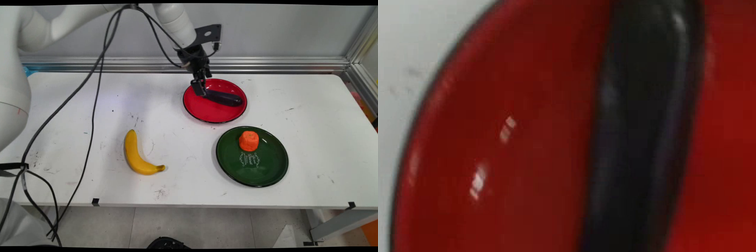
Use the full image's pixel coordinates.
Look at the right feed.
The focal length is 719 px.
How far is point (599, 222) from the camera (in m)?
0.298
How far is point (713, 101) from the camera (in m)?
0.316
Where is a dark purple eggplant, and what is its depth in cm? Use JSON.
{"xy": [635, 165], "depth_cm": 29.4}
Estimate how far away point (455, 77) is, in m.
0.290
